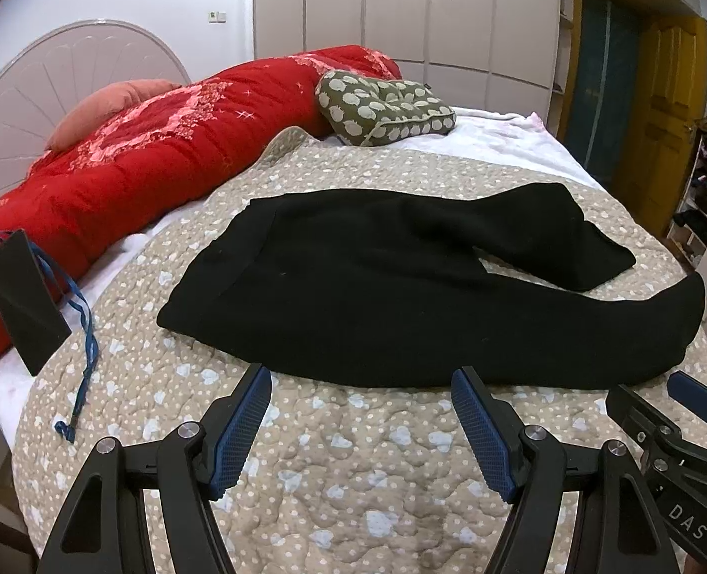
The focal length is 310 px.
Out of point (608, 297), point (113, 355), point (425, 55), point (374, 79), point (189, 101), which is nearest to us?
point (113, 355)

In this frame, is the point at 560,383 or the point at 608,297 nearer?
the point at 560,383

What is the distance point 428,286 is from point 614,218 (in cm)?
43.6

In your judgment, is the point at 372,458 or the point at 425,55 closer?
the point at 372,458

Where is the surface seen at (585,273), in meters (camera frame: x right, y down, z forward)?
(0.266, -0.018, 0.281)

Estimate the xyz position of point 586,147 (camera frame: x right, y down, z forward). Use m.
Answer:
(2.325, -1.426, 2.204)

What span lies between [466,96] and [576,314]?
1.986m

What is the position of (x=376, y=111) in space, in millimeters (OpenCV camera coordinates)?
(48, -378, 585)

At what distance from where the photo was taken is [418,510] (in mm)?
137

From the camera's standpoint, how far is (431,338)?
218 mm

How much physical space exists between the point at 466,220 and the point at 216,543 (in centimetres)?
32.4

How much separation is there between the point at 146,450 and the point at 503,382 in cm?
21.3

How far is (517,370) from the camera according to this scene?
19.8 centimetres

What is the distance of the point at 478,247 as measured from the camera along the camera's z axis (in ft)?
0.981

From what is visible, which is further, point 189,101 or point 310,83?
point 310,83

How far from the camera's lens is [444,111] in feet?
2.462

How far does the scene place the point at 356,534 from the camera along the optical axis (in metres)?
0.127

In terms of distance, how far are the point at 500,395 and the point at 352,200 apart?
0.268 metres

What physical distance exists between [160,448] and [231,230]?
28.1 cm

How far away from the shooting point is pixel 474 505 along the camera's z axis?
136mm

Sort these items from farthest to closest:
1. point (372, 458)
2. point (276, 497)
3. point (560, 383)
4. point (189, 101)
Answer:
point (189, 101)
point (560, 383)
point (372, 458)
point (276, 497)

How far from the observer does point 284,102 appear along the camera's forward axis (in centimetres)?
54.8

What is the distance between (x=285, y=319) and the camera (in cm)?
22.6
